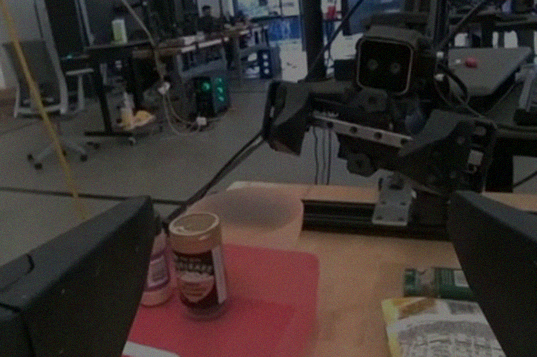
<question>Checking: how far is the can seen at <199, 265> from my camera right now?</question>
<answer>That's 20.0 inches.</answer>
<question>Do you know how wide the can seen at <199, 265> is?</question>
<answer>My estimate is 2.2 inches.</answer>
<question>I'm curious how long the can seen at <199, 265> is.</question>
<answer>4.6 inches or so.</answer>
